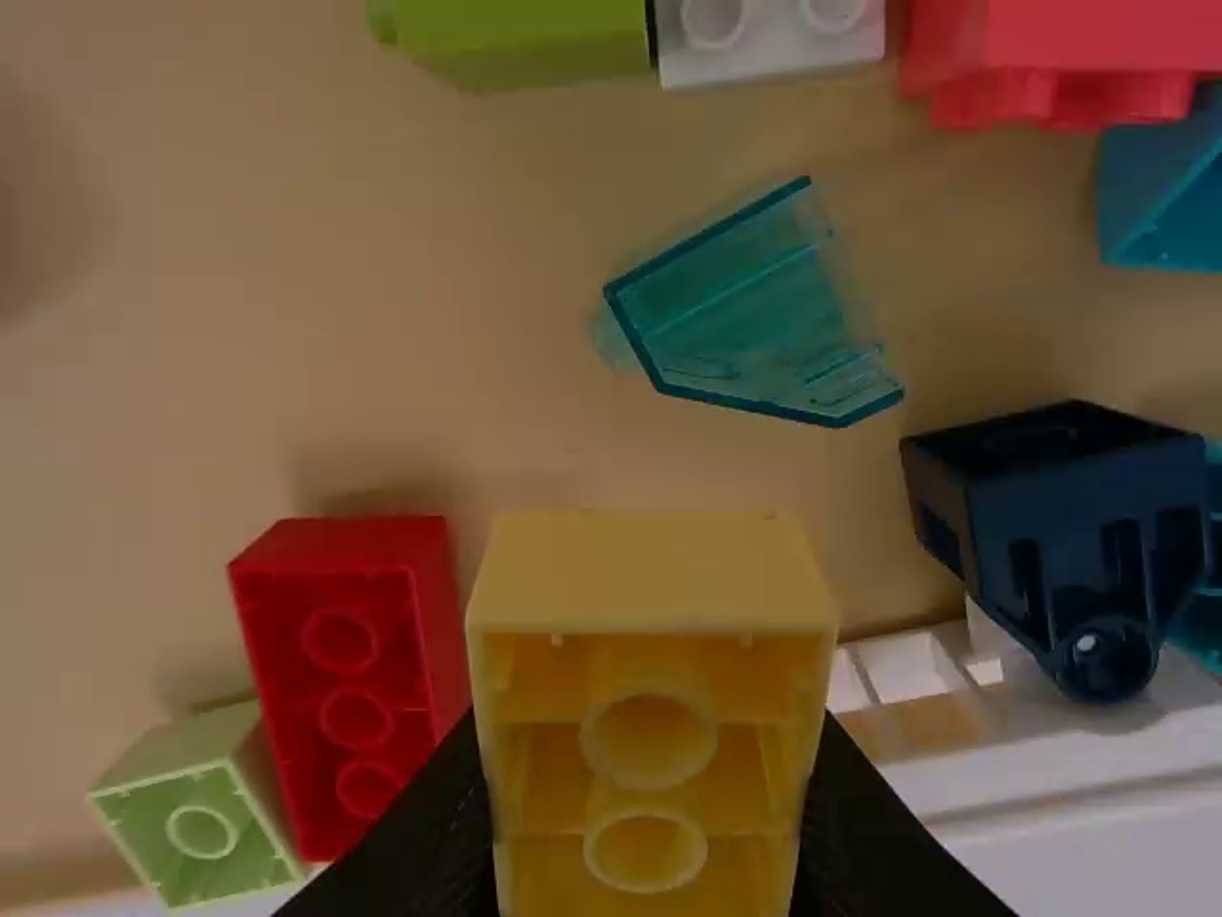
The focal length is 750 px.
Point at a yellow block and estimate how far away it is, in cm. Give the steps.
Pixel: (650, 575)
Endpoints: (474, 713), (825, 713)
Size in the image = 825 − 474 = 351 px
True size ≈ 3.2 cm
Depth = focal length × true size / size in the image = 750 × 3.2 / 351 = 6.8 cm
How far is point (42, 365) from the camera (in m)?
0.14
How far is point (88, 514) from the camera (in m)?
0.15
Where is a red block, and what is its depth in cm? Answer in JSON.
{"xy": [354, 669], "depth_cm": 12.8}
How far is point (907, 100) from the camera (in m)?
0.12
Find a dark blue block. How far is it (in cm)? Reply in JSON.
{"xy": [1060, 537], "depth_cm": 10.7}
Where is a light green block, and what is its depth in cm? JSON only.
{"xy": [197, 812], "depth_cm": 14.7}
